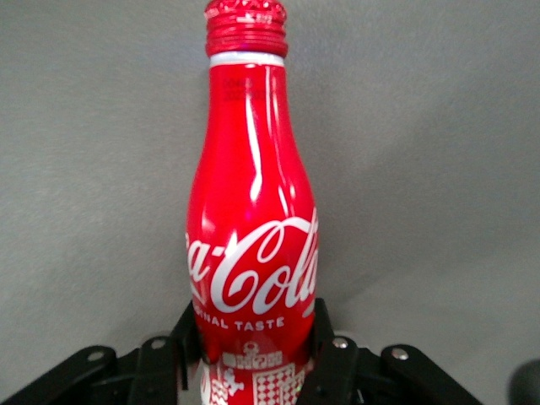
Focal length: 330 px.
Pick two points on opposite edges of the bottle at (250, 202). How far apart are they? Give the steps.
True size ≈ 4.3 cm
Edge pixels: (189, 202), (314, 202)
Size in pixels = 314 - 189 = 125 px
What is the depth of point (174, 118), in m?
0.15
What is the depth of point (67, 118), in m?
0.15
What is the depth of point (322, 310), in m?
0.13
